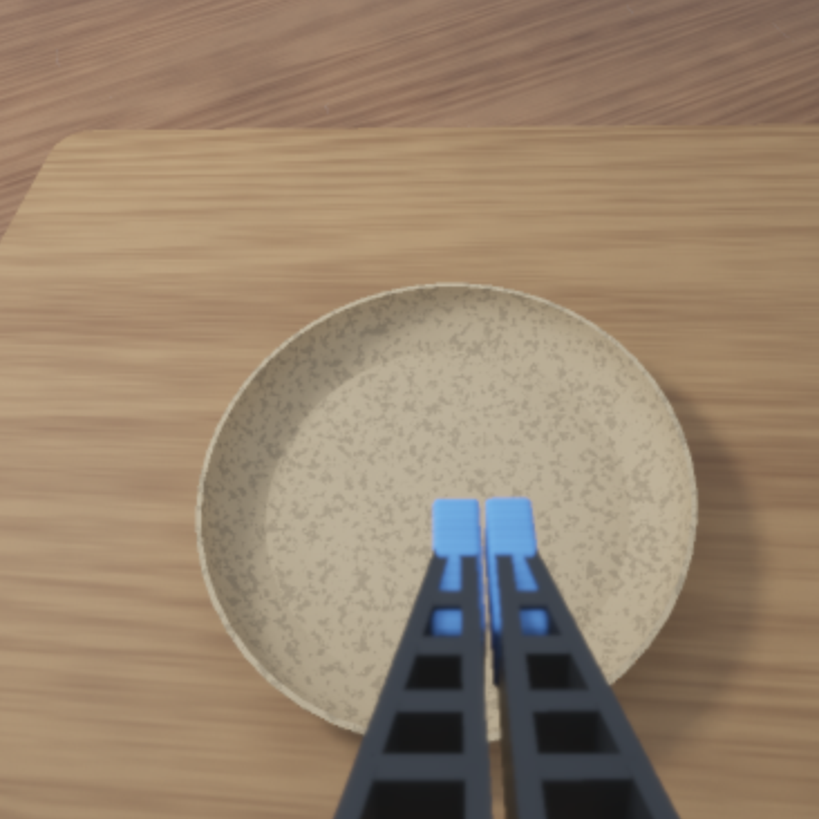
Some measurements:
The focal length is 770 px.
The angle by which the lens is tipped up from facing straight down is 32°.
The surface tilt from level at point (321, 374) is 35°.
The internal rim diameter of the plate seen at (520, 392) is 0.15 m.
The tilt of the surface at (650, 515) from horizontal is 33°.
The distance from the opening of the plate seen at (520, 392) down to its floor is 0.02 m.
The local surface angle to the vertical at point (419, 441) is 90°.
